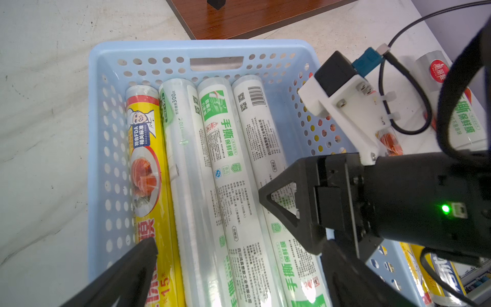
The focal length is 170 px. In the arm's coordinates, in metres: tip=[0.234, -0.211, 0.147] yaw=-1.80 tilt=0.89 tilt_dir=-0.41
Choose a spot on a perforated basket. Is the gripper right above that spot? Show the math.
Perforated basket: at (96, 133)
Where the gripper would land: (223, 239)
Offset right in the image ≈ -0.116 m
Offset up in the image ≈ 0.079 m
Image right, in the arm's axes = (cos(yaw), sin(yaw)) = (cos(-1.80), sin(-1.80)) = (-0.227, -0.974)
Image up, in the arm's axes = (-sin(yaw), cos(yaw)) = (0.974, -0.227)
Move = offset right · image right + offset up · image up = -0.116 · (-0.227, -0.974) + 0.079 · (0.974, -0.227) = (0.103, 0.095) m
Target = tip + move = (0.234, -0.211) + (0.103, 0.095) = (0.337, -0.116) m
Length of the move = √(0.103² + 0.095²) = 0.140 m
Lined up (within 0.02 m)? 0.140 ≥ 0.02, so no
